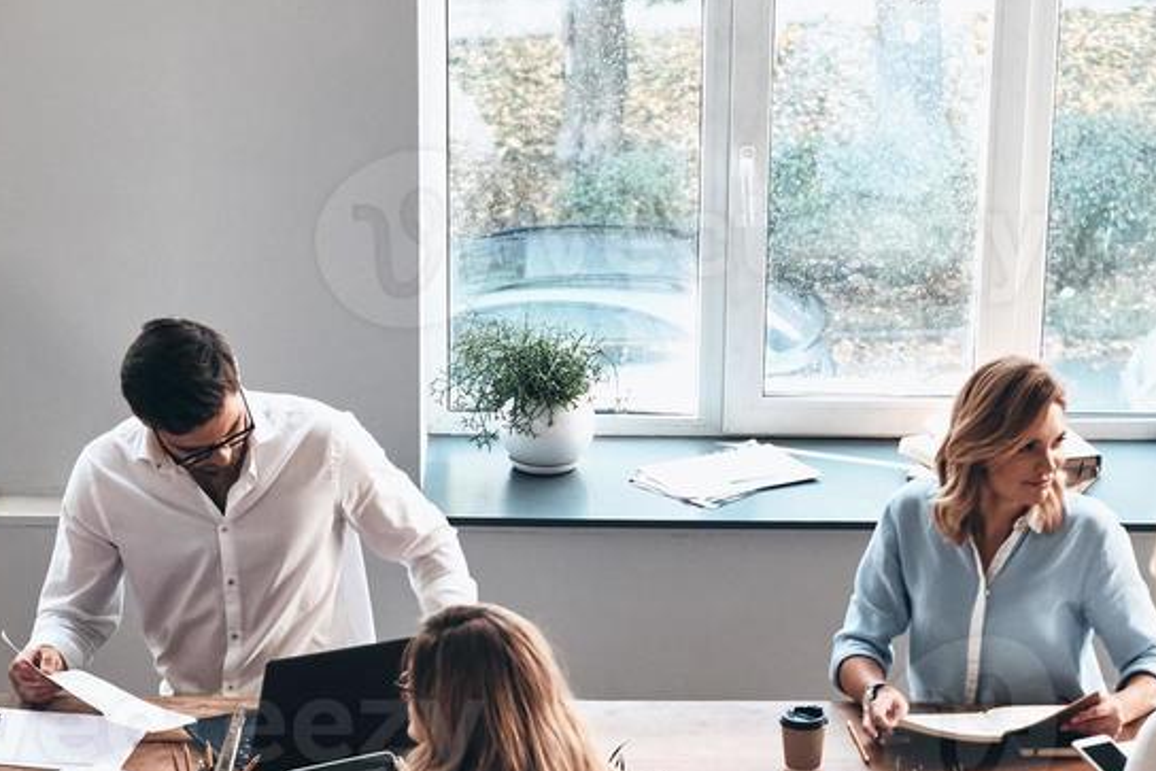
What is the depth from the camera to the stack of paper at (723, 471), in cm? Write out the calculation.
Edge pixels: (630, 480), (818, 476)
True size across the line of sight ≈ 38.1 cm
Size in pixels = √((818 − 630)² + (480 − 476)²) = 188 px
Focal length ≈ 2850 px
Distance = focal length × true size / size in pixels = 2850 × 38.1 / 188 = 577.6 cm
